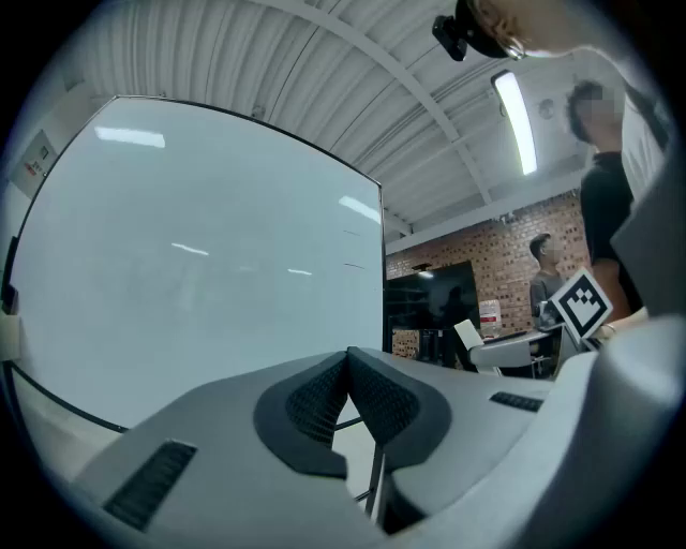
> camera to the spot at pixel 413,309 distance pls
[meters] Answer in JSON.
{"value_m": 1.78}
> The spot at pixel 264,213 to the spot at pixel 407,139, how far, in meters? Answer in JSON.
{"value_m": 1.74}
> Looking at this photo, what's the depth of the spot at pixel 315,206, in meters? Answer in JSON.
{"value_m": 0.42}
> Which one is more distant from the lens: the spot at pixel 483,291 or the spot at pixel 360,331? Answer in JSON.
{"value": "spot at pixel 483,291"}
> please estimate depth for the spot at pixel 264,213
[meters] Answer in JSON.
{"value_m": 0.34}
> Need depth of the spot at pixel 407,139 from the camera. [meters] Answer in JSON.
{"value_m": 1.28}
